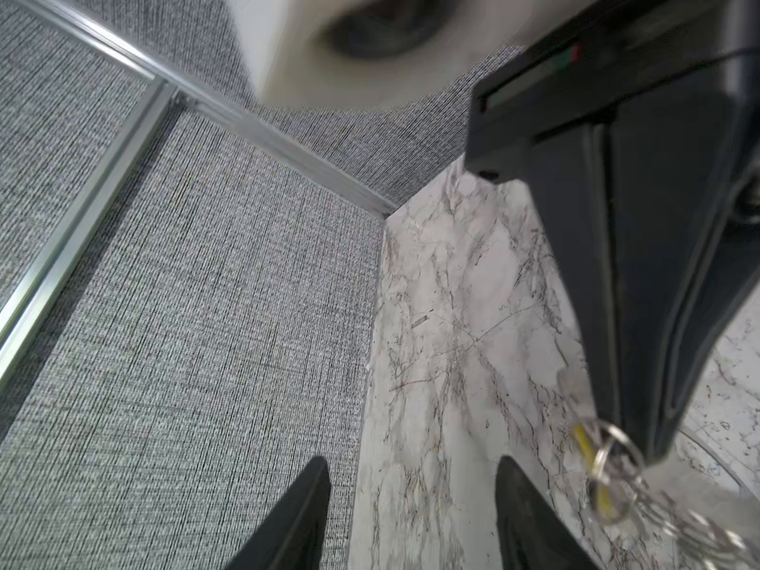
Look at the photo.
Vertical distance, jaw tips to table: 25.9 centimeters
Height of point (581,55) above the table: 27.0 centimeters
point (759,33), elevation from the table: 26.6 centimeters
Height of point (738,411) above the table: 0.0 centimeters
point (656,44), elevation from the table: 26.9 centimeters
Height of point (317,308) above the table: 10.4 centimeters
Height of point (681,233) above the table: 25.3 centimeters
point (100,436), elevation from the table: 35.3 centimeters
